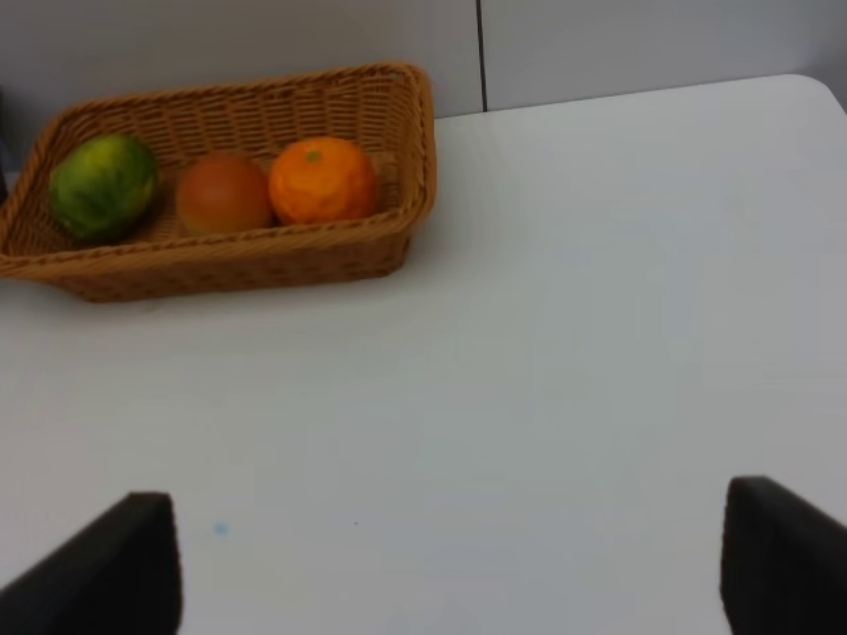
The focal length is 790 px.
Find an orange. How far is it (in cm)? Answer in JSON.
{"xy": [322, 177], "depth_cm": 55.0}
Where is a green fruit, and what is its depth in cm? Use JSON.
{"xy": [103, 185], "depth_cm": 57.3}
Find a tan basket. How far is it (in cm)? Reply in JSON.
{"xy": [375, 105], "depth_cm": 64.7}
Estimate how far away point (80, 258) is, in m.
0.51
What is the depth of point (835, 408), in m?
0.45
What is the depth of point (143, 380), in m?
0.52
